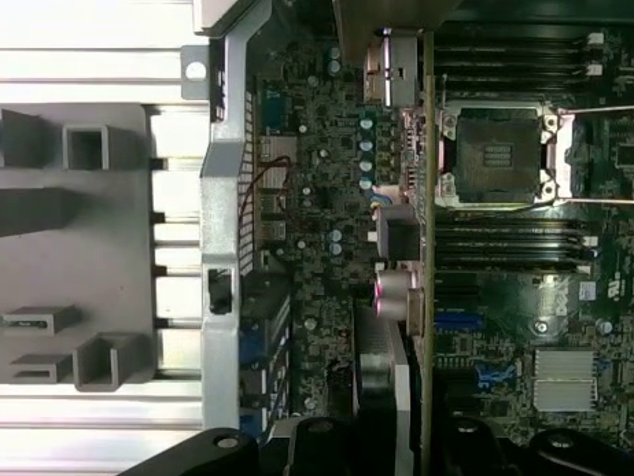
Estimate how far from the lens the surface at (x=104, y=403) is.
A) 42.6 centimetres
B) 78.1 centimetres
A
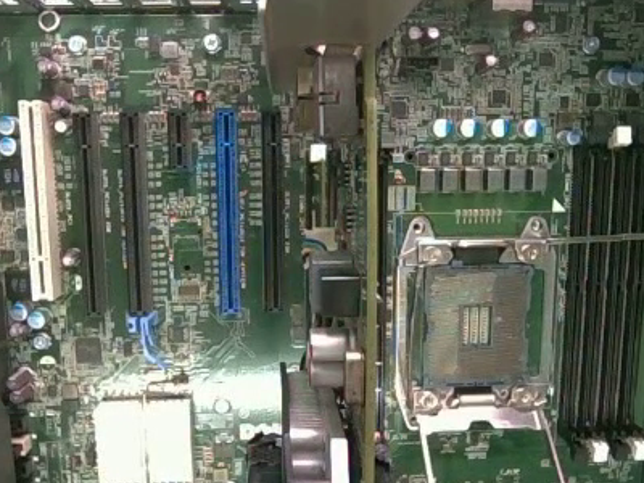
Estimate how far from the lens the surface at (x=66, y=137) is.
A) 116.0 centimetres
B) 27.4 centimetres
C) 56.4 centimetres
B
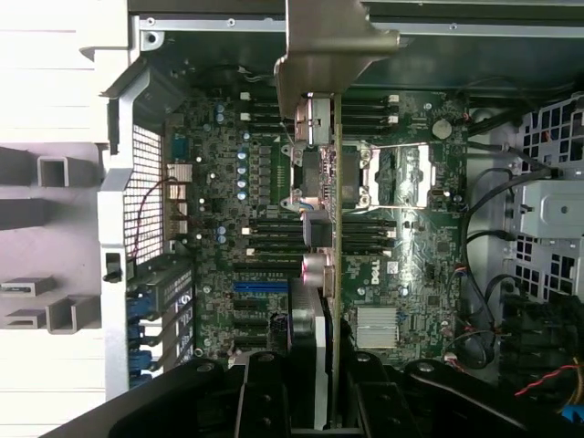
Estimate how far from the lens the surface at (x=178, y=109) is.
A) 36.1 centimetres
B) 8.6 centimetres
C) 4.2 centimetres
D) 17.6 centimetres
A
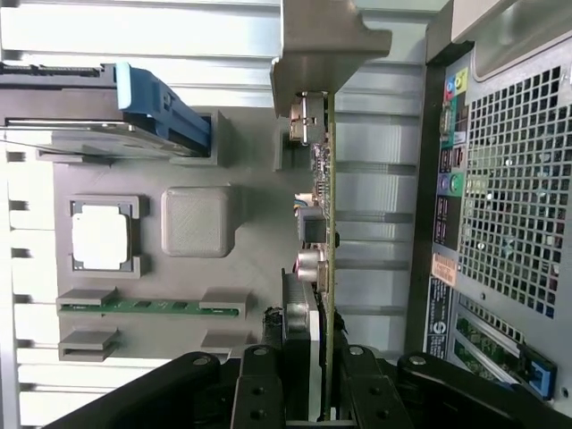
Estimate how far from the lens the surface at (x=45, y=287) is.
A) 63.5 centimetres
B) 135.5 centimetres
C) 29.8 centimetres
C
